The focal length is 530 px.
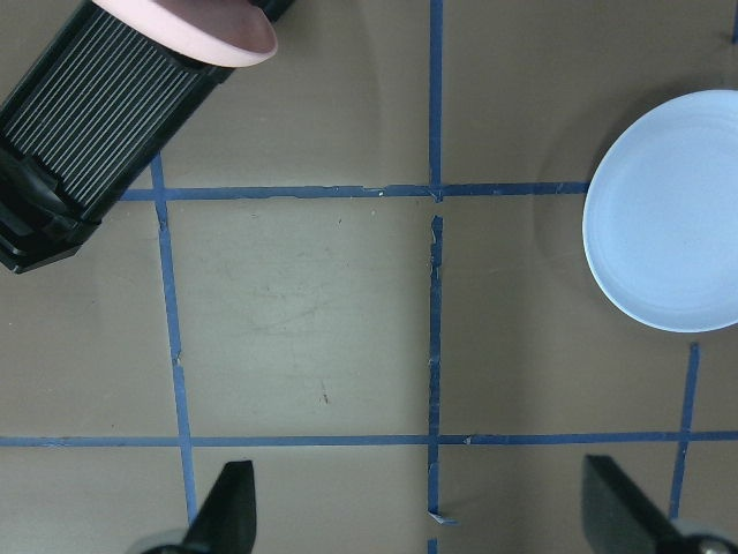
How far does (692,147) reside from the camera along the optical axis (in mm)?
447

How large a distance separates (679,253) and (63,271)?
55.0 centimetres

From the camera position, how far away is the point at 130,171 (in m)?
0.449

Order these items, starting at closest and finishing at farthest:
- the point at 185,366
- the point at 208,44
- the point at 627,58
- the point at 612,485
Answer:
the point at 612,485
the point at 208,44
the point at 627,58
the point at 185,366

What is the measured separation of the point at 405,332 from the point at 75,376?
316 millimetres

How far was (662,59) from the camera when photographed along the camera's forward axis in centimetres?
43.7

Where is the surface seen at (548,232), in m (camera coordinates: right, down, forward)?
(0.155, -0.041, 0.472)

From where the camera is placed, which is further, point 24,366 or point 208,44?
point 24,366

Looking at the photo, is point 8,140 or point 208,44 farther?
point 8,140

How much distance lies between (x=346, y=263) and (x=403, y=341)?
9.0 centimetres

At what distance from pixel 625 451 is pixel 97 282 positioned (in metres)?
0.524

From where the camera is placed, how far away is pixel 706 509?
53.3 cm

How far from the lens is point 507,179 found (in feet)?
1.514

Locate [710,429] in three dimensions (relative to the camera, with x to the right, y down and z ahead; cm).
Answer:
(32.6, 14.5, 51.2)

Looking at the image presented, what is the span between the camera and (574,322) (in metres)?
0.491

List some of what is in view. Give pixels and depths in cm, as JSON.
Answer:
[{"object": "plate", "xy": [675, 214], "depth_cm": 46.1}]

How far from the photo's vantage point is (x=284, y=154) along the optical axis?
45.8 cm

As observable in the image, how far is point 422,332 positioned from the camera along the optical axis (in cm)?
49.4
